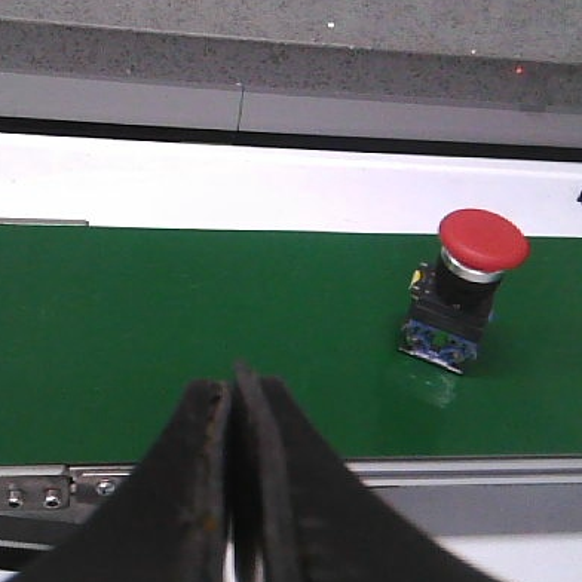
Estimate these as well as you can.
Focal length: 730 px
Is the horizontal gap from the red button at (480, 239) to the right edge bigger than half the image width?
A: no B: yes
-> A
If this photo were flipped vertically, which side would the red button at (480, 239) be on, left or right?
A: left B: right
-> B
